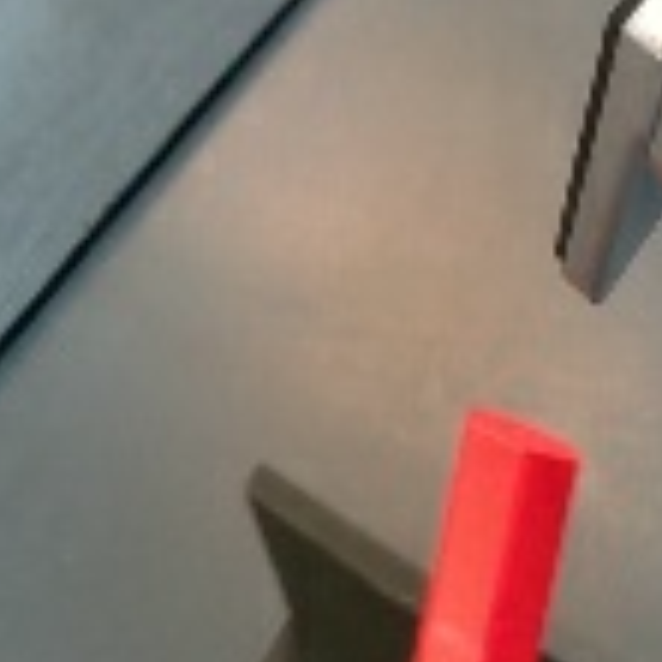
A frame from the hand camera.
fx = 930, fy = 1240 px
pixel (599, 402) camera distance (centimetres):
26.6
pixel (360, 647) observed depth (centimetres):
22.2
more remote of pixel (62, 581) and pixel (509, 581):
pixel (62, 581)
pixel (140, 247) or pixel (539, 587) farther away:
pixel (140, 247)
pixel (32, 187) depth (from camera) (centimetres):
34.5
straight-line distance pixel (599, 402) to pixel (539, 587) (centimetres):
11.1
